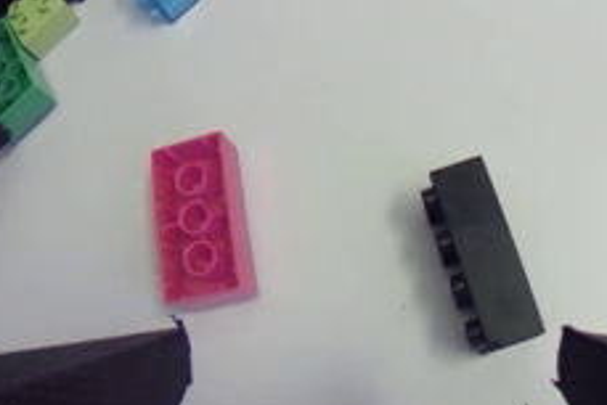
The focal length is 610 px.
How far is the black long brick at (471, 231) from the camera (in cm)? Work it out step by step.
Actual span ≈ 6.2 cm
Opposite edges: (449, 164), (509, 345)
Span in pixels = √((509 − 449)² + (345 − 164)²) = 191 px
Distance = focal length × actual span ÷ span in pixels = 610 × 6.2 ÷ 191 = 19.8 cm
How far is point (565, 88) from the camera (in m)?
0.237
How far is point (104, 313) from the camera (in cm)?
23.3
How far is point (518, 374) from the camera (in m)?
0.206
